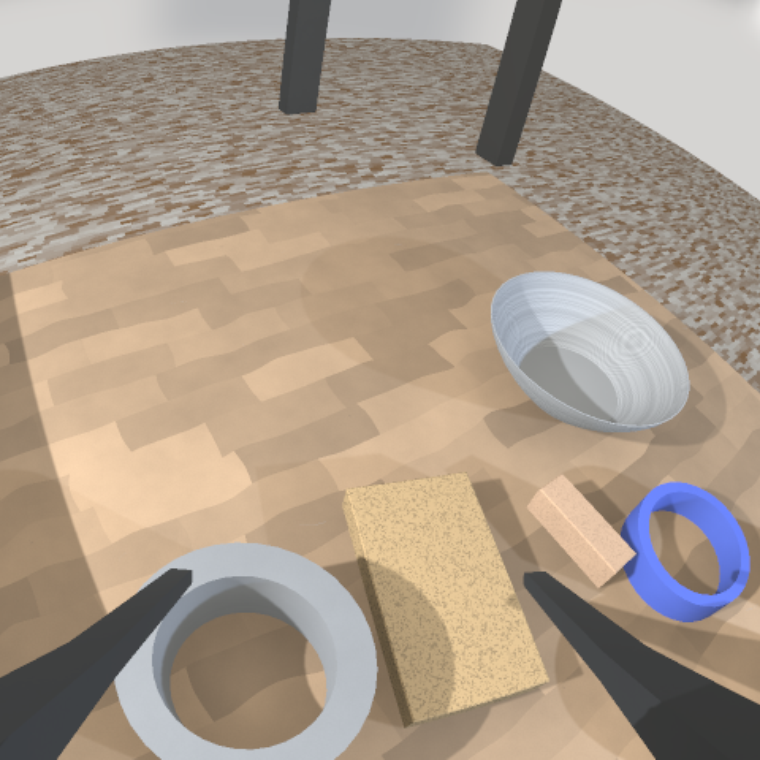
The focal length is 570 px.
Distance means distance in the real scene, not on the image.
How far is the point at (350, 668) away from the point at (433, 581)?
Approximately 7.6 cm.

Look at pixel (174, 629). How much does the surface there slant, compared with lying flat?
Approximately 90 deg.

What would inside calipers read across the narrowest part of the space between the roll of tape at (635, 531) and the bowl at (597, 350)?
Approximately 3.8 cm.

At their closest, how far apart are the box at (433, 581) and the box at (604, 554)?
Approximately 4.0 cm.

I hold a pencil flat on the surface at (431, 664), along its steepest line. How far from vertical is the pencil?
Approximately 90 deg.

